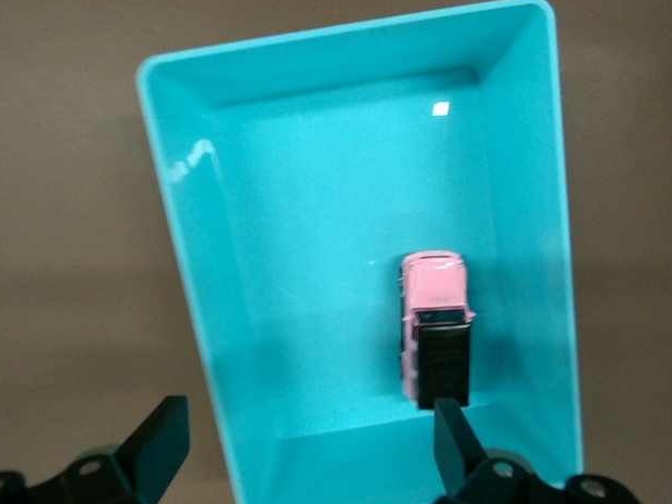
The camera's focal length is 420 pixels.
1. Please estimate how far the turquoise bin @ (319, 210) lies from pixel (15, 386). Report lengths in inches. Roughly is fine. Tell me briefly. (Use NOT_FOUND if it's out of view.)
The turquoise bin @ (319, 210) and pixel (15, 386) are 11 inches apart.
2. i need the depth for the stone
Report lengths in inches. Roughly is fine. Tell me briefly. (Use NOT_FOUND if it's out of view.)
NOT_FOUND
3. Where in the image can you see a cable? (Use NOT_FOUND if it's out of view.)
NOT_FOUND
